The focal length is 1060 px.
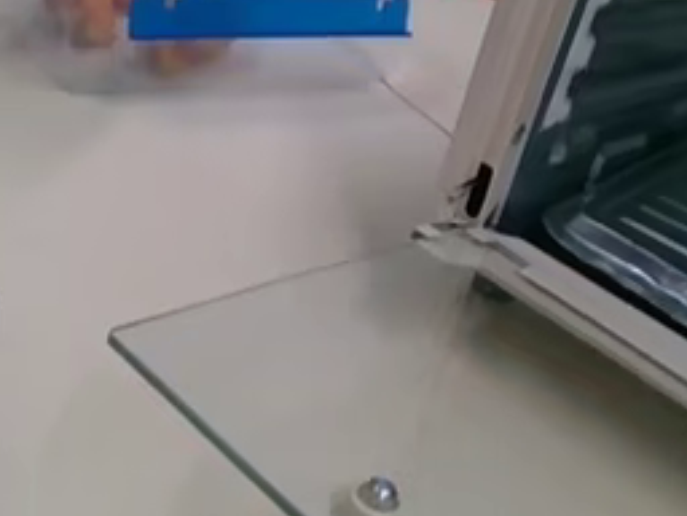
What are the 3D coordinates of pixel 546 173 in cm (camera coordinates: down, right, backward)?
(-2.8, 6.6, -35.0)

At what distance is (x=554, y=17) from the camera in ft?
1.027

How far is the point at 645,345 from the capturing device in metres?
0.307

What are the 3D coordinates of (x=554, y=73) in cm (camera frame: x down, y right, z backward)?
(-5.6, 6.4, -32.5)

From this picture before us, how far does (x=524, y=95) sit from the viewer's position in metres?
0.322

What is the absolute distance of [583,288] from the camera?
0.327 m

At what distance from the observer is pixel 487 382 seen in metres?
0.342

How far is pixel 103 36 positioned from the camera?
1.410 ft

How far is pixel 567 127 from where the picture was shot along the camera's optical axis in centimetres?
34.7

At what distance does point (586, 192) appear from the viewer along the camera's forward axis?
1.234 feet

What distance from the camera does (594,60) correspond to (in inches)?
13.31
